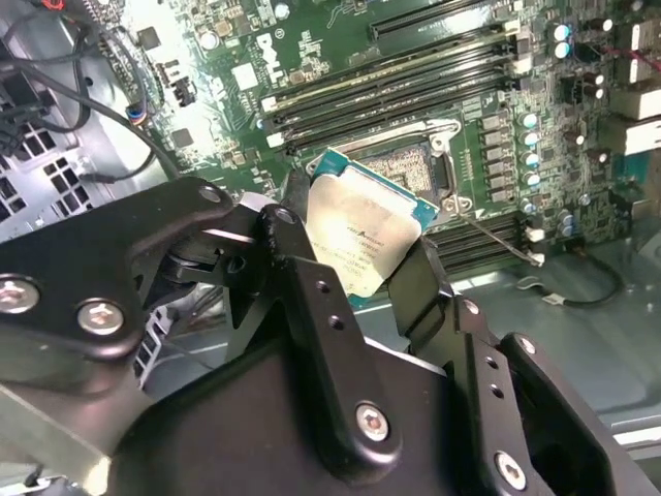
- Could you figure out which of point x=622, y=207 and point x=211, y=385 is farther away?
= point x=622, y=207
- Could you figure out which of point x=459, y=75 and point x=484, y=318 is farther away?
= point x=459, y=75
- Could you figure out which of point x=408, y=158 and point x=171, y=343 is farther away?
= point x=171, y=343
